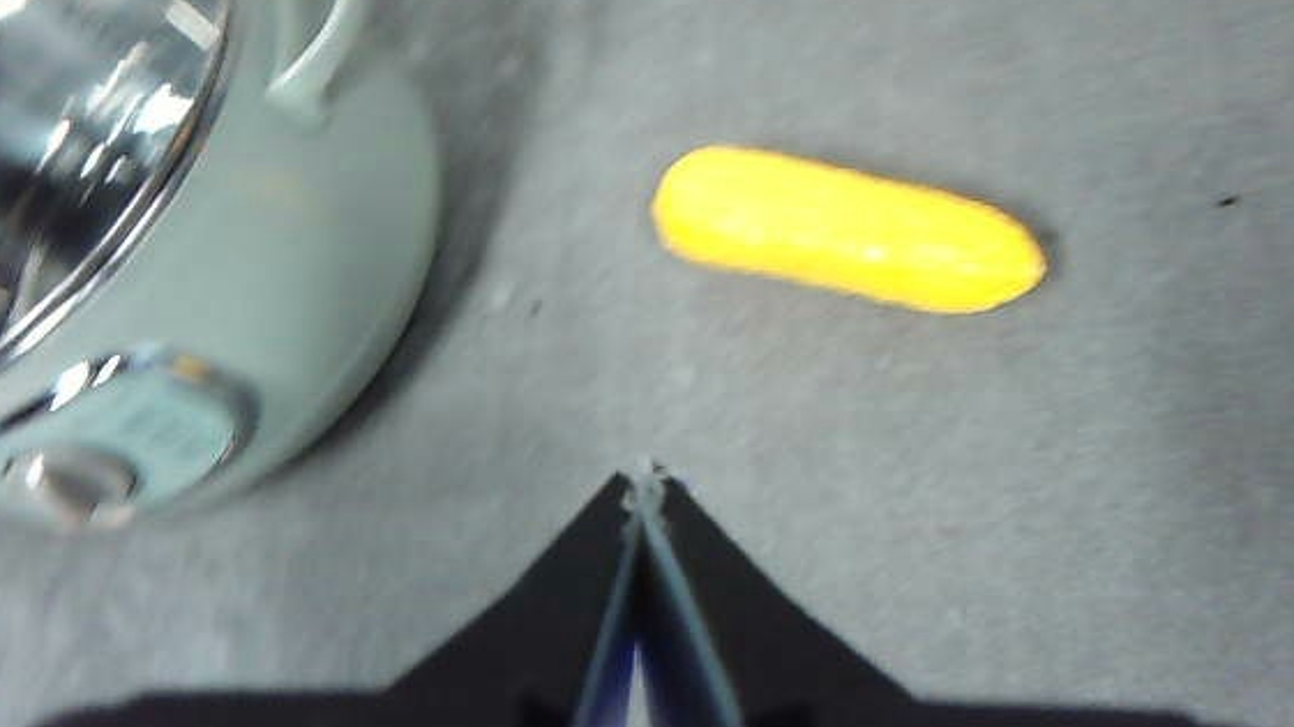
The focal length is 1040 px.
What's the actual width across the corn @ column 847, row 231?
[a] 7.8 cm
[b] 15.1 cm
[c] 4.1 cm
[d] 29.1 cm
[c]
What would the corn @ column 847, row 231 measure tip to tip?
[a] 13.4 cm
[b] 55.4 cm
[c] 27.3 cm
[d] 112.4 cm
[a]
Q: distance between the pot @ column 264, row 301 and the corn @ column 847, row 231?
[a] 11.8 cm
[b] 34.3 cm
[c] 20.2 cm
[c]
